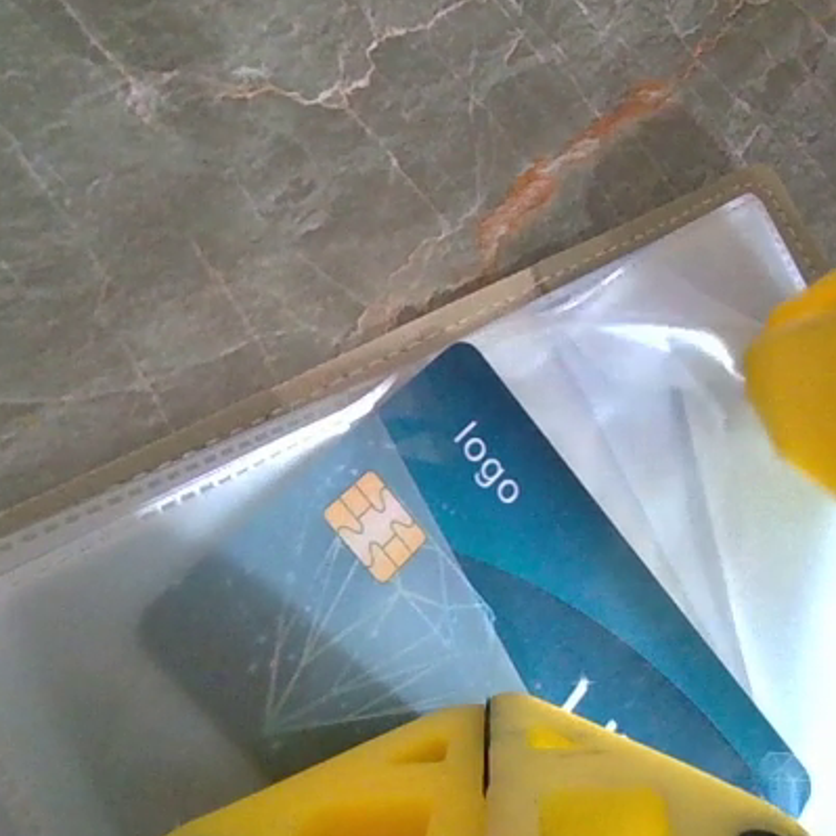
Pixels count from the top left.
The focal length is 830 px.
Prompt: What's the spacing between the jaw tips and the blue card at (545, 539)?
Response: About 0.026 metres

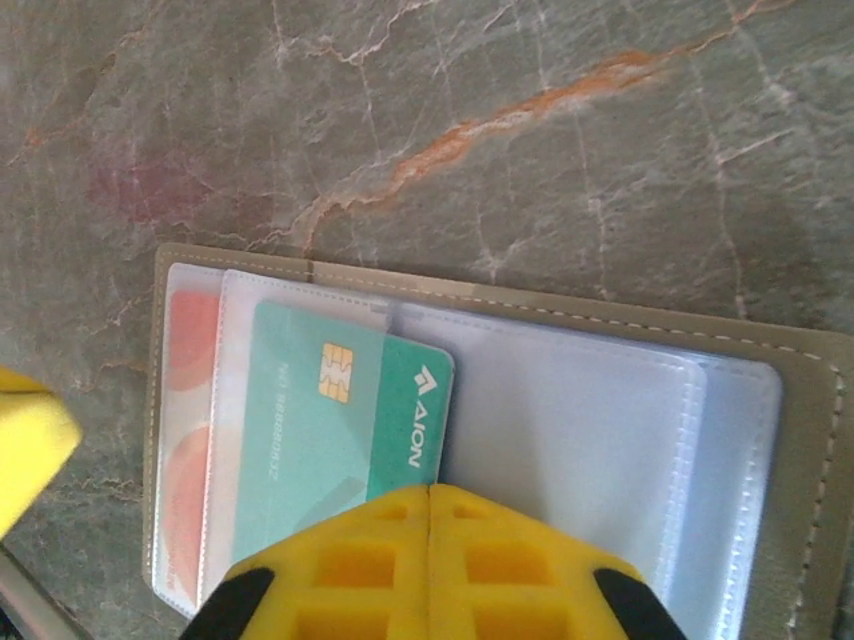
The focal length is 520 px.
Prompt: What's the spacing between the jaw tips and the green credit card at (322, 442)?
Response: About 0.031 metres

